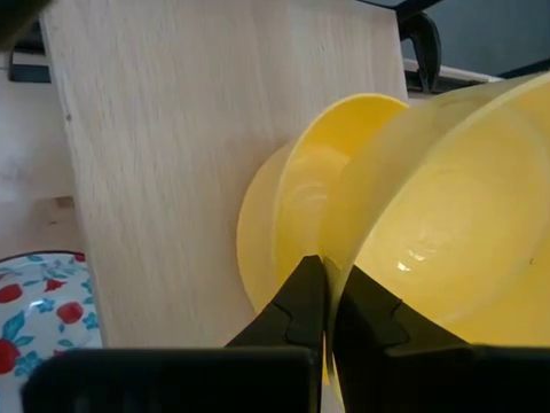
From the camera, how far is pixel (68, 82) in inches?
4.9 inches.
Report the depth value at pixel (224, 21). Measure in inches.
6.2 inches.
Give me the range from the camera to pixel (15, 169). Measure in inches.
9.4 inches.
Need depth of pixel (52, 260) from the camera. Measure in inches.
8.1 inches.
